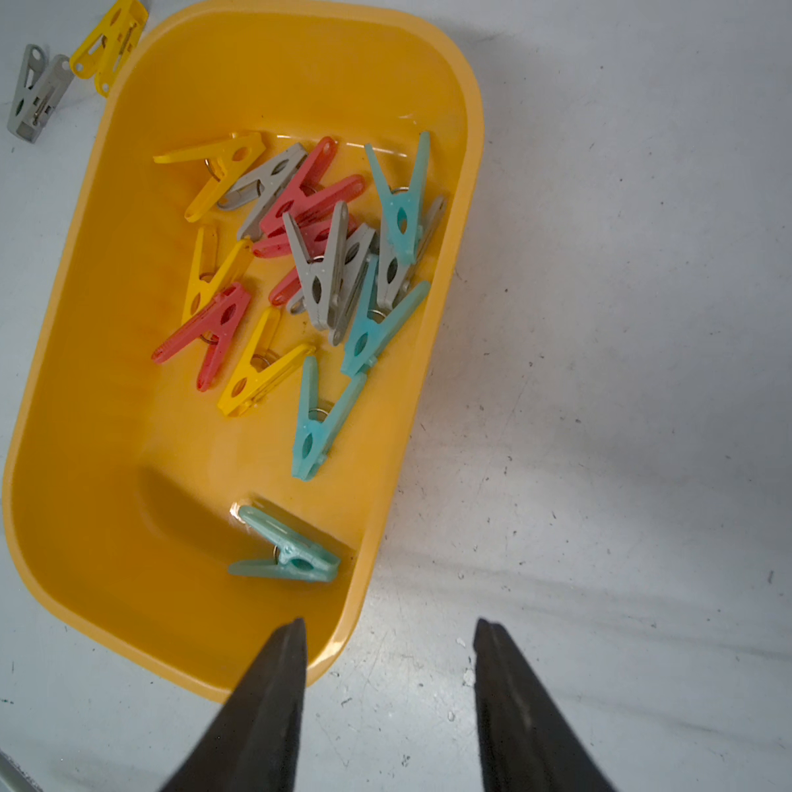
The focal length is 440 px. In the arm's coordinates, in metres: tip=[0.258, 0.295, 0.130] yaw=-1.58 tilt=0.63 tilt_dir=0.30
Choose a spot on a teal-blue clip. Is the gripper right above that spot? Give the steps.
Teal-blue clip: pixel (302, 559)
Going straight down, the gripper lands at: (449, 546)
Error right in the image ~ -0.070 m
Error up in the image ~ -0.007 m
Image right, in the arm's axes = (cos(yaw), sin(yaw)) = (cos(-1.58), sin(-1.58)) = (-0.009, -1.000)
Image up, in the arm's axes = (-sin(yaw), cos(yaw)) = (1.000, -0.009)
Move = error right * image right + error up * image up = -0.070 * (-0.009, -1.000) + (-0.007) * (1.000, -0.009) = (-0.006, 0.070) m
Target = tip + move = (0.258, 0.295) + (-0.006, 0.070) = (0.252, 0.365) m
Length of the move = sqrt((-0.006)**2 + 0.070**2) = 0.070 m
Lined up (within 0.02 m)? 0.070 >= 0.02, so no
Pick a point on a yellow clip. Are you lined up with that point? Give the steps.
Yellow clip: pixel (228, 155)
Going straight down, the gripper lands at: (449, 546)
Error right in the image ~ -0.110 m
Error up in the image ~ 0.183 m
Image right, in the arm's axes = (cos(yaw), sin(yaw)) = (cos(-1.58), sin(-1.58)) = (-0.009, -1.000)
Image up, in the arm's axes = (-sin(yaw), cos(yaw)) = (1.000, -0.009)
Move = error right * image right + error up * image up = -0.110 * (-0.009, -1.000) + 0.183 * (1.000, -0.009) = (0.184, 0.108) m
Target = tip + move = (0.258, 0.295) + (0.184, 0.108) = (0.442, 0.403) m
Length of the move = sqrt(0.184**2 + 0.108**2) = 0.213 m
Lined up (within 0.02 m)? 0.213 >= 0.02, so no
